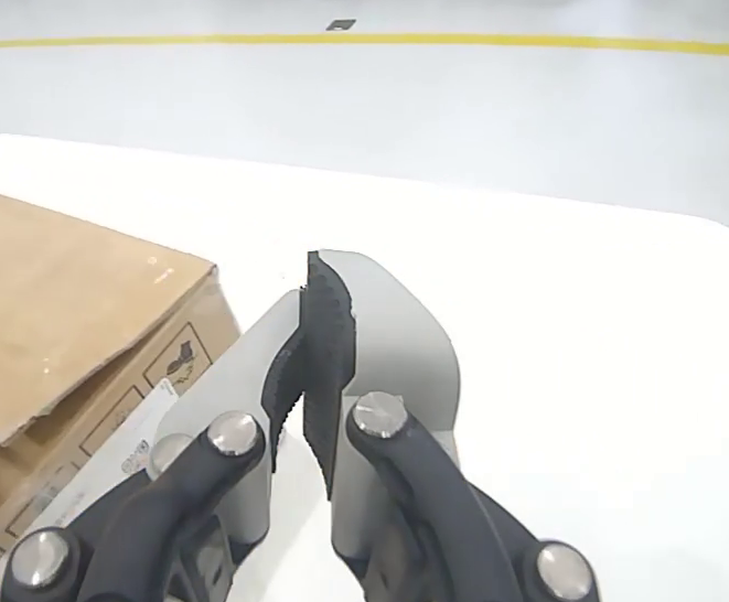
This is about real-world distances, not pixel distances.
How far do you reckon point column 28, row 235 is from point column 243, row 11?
around 2.81 m
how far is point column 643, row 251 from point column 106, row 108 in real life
around 2.29 m
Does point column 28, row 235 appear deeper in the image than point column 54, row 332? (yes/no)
yes
